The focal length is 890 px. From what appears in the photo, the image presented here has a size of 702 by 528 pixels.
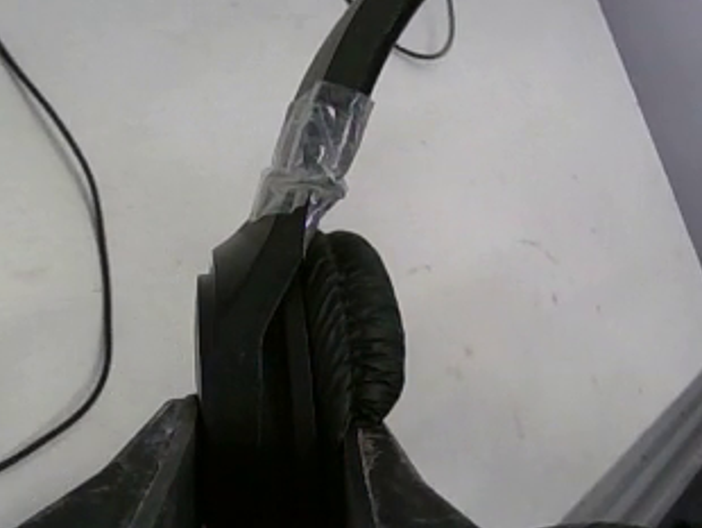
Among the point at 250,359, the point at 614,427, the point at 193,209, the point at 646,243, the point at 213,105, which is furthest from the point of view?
the point at 646,243

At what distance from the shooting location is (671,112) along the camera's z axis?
0.759 meters

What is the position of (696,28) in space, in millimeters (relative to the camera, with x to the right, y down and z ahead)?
(275, -187, 735)

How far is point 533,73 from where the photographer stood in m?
0.596

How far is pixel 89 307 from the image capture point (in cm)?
30.5

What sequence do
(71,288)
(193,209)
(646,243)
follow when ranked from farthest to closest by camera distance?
(646,243) → (193,209) → (71,288)

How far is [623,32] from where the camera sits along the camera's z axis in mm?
766

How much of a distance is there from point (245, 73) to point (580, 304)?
0.270m

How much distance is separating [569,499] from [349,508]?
414mm

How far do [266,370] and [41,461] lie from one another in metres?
0.171

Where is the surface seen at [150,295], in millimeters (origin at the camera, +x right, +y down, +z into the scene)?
(-74, 12, 326)

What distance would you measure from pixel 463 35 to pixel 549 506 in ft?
0.911

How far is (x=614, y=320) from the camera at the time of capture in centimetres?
58.4

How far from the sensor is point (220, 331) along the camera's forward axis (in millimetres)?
133

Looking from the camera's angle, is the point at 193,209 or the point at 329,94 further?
the point at 193,209

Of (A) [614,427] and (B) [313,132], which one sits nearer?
(B) [313,132]

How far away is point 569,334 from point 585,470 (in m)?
0.081

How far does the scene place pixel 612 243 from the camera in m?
0.612

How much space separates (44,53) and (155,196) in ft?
0.212

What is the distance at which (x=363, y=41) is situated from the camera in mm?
148

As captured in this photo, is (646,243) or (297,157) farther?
(646,243)

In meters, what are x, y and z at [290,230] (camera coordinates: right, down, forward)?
(-0.010, -0.005, 0.142)

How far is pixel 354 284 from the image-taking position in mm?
143
